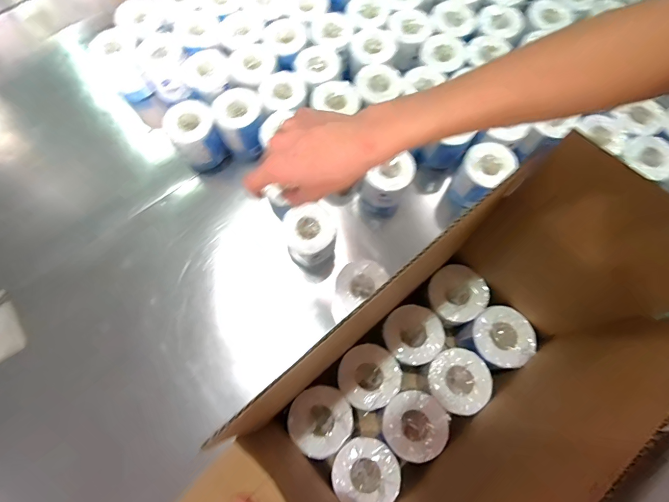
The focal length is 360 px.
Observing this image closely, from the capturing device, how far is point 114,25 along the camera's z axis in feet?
2.64

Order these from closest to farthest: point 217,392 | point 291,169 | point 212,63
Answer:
point 291,169 < point 217,392 < point 212,63

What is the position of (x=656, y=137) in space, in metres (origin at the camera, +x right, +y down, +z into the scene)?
(0.610, -0.215, 0.683)

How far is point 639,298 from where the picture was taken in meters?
0.37

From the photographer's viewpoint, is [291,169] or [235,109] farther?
[235,109]

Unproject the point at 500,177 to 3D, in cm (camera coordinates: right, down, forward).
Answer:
(31.2, -13.8, 67.6)

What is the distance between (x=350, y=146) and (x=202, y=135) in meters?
0.50

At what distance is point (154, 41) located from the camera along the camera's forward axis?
30.75 inches

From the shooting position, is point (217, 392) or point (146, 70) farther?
point (146, 70)

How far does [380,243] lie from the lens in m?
0.79

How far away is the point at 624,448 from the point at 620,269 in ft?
0.56

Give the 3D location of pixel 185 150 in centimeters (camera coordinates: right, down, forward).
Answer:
(-30.4, -20.4, 73.6)

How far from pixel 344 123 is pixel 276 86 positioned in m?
0.49

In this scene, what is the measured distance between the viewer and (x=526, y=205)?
43.0cm

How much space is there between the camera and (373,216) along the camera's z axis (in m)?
0.77

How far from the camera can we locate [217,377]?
689mm

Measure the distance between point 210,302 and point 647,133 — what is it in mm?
922

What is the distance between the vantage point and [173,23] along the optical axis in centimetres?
78.9

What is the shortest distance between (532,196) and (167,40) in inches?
31.32

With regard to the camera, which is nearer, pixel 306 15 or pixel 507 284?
pixel 507 284

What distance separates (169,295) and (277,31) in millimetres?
612

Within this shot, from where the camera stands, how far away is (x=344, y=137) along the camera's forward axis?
1.011 feet

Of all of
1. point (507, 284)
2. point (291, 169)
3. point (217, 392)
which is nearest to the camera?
point (291, 169)
